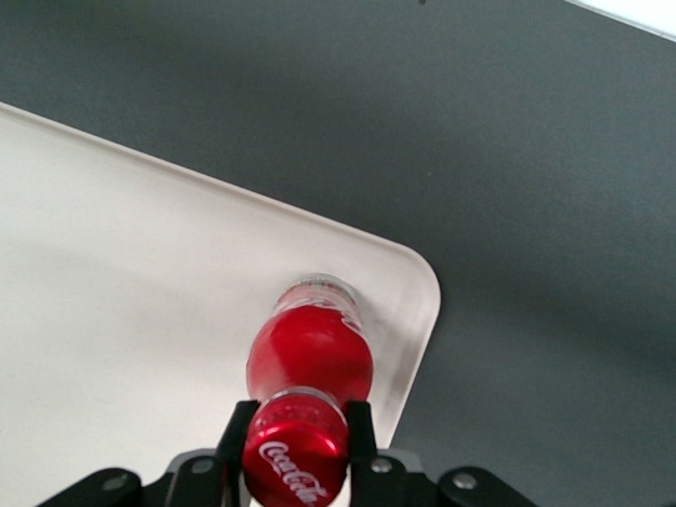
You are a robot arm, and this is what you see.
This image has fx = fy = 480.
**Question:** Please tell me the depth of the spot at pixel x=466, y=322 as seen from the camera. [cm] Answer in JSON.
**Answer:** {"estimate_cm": 30.9}

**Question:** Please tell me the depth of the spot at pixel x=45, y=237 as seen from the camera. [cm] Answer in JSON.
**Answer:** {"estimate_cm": 30.6}

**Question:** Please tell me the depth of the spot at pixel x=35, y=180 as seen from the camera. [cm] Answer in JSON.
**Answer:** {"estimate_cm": 30.7}

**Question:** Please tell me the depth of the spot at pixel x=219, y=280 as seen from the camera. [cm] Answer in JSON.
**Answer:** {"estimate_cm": 30.7}

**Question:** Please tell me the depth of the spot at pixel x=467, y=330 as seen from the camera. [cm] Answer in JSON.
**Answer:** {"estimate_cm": 30.9}

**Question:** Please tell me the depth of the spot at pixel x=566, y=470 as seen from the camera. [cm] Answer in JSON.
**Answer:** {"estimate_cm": 30.9}

